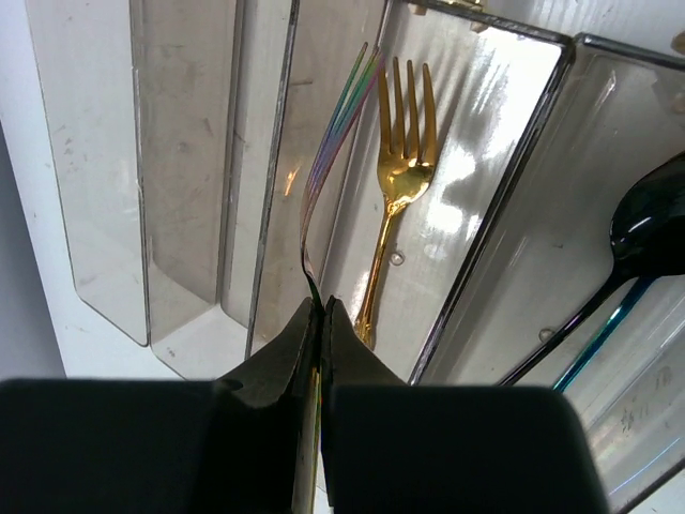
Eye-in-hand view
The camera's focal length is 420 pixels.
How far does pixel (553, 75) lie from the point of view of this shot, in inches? 5.9 in
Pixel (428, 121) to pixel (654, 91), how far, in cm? 7.8 cm
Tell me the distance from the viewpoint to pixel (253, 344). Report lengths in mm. 208 mm
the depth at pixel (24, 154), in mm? 381 mm
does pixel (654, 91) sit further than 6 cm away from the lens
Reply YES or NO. YES
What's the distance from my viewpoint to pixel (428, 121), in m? 0.178 m
